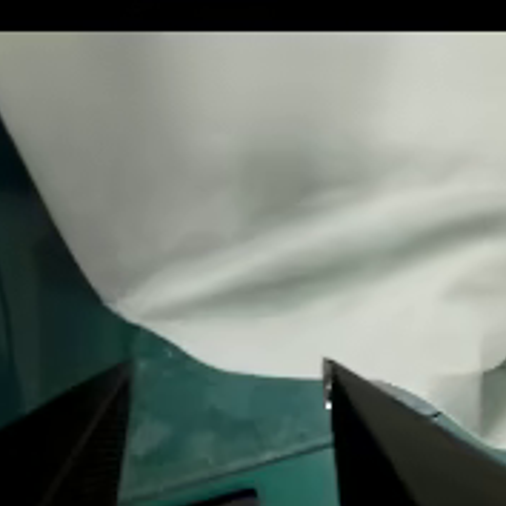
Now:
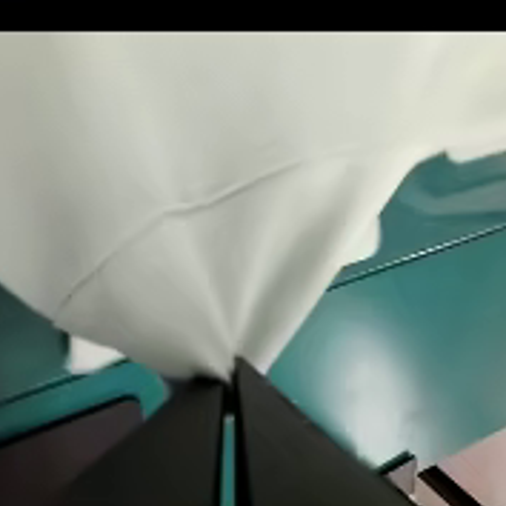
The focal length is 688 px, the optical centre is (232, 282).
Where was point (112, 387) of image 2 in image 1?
[237, 483]
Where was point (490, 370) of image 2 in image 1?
out of view
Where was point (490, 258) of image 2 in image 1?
out of view
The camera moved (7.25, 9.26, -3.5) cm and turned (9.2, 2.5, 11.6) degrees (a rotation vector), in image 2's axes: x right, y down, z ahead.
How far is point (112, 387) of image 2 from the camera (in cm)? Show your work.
Match in image 1: (237, 483)
Lens distortion: small
Corrected for the turn = (237, 483) rotated by (-9.2, -2.5, -11.6) degrees = (261, 607)
Shift in y = 607 - 387 = 220 px
Pixels from centre = 607 - 282 = 325 px
Depth = (focal length * move down - pixels from centre * move ahead) / shift = (688 * 9.26 - 325 * (-3.5)) / 220 = (6370.88 - (-1137.5)) / 220 = 7508.38 / 220 = 34.1 cm
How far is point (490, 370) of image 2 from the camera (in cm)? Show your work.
Match in image 1: out of view, so can't triangulate
Depth by eye ≈ 49.5 cm
